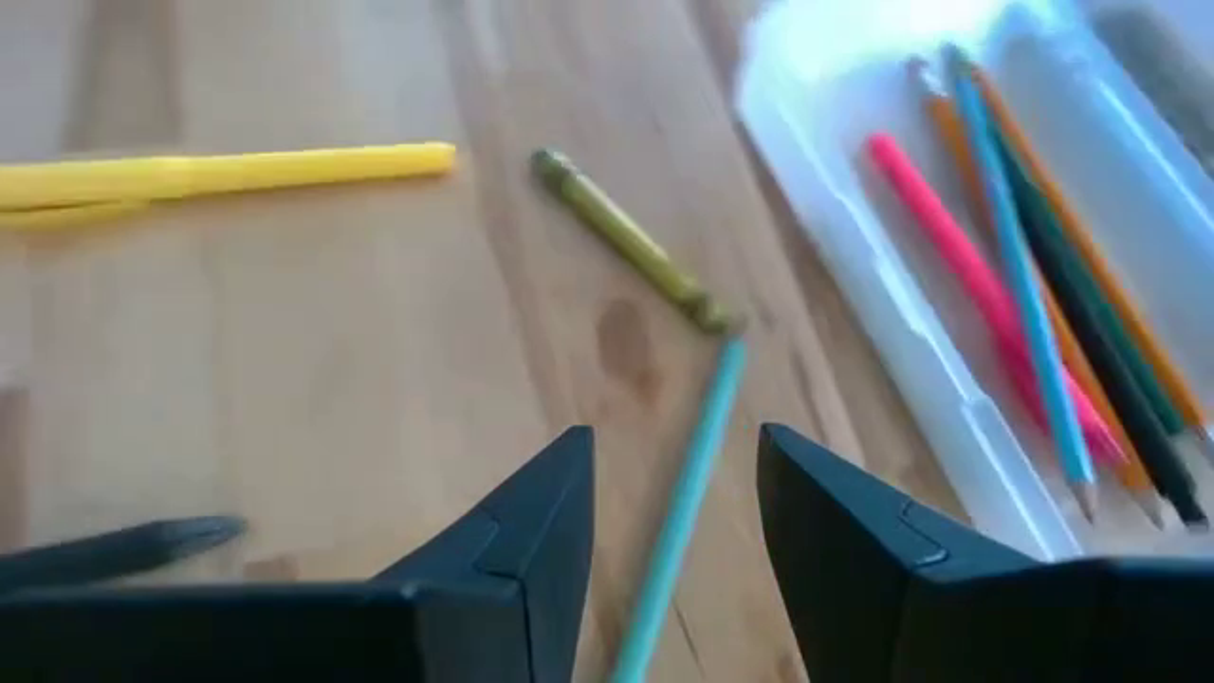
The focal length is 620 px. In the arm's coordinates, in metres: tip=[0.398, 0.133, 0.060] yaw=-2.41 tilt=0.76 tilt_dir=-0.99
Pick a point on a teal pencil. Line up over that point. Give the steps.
Teal pencil: at (689, 492)
Going straight down, the gripper lands at: (621, 500)
Offset right in the picture ≈ 0.018 m
Offset up in the picture ≈ 0.002 m
Picture right, in the arm's axes = (cos(yaw), sin(yaw)) = (cos(-2.41), sin(-2.41)) = (-0.744, -0.668)
Picture up, in the arm's axes = (-sin(yaw), cos(yaw)) = (0.668, -0.744)
Move = offset right × picture right + offset up × picture up = 0.018 × (-0.744, -0.668) + 0.002 × (0.668, -0.744) = (-0.012, -0.014) m
New position = tip + move = (0.398, 0.133) + (-0.012, -0.014) = (0.386, 0.119) m
Distance to move = √((-0.012)² + (-0.014)²) = 0.018 m
Lined up before moving (within 0.02 m)? 0.018 < 0.02, so yes
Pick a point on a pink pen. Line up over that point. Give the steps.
Pink pen: at (983, 285)
Going straight down, the gripper lands at: (621, 500)
Offset right in the picture ≈ 0.126 m
Offset up in the picture ≈ 0.074 m
Picture right, in the arm's axes = (cos(yaw), sin(yaw)) = (cos(-2.41), sin(-2.41)) = (-0.744, -0.668)
Picture up, in the arm's axes = (-sin(yaw), cos(yaw)) = (0.668, -0.744)
Move = offset right × picture right + offset up × picture up = 0.126 × (-0.744, -0.668) + 0.074 × (0.668, -0.744) = (-0.044, -0.139) m
New position = tip + move = (0.398, 0.133) + (-0.044, -0.139) = (0.354, -0.006) m
Distance to move = √((-0.044)² + (-0.139)²) = 0.146 m
Lined up before moving (within 0.02 m)? 0.146 ≥ 0.02, so no
